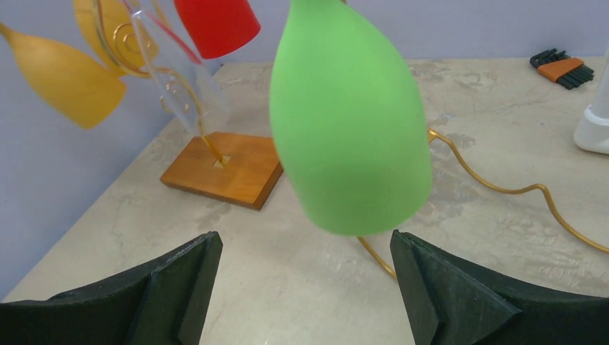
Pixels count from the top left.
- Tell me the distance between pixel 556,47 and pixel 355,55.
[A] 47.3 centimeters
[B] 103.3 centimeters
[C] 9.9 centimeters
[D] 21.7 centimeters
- [A] 47.3 centimeters
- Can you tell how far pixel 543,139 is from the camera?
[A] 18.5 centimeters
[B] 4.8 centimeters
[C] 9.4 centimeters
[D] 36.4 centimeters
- [D] 36.4 centimeters
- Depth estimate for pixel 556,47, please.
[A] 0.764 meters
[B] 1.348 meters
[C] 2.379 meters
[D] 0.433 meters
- [D] 0.433 meters
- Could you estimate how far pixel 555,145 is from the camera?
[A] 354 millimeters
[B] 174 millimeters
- [A] 354 millimeters
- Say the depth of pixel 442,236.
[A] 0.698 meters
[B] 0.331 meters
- [B] 0.331 meters
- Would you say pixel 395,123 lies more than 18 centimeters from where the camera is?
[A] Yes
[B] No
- [B] No
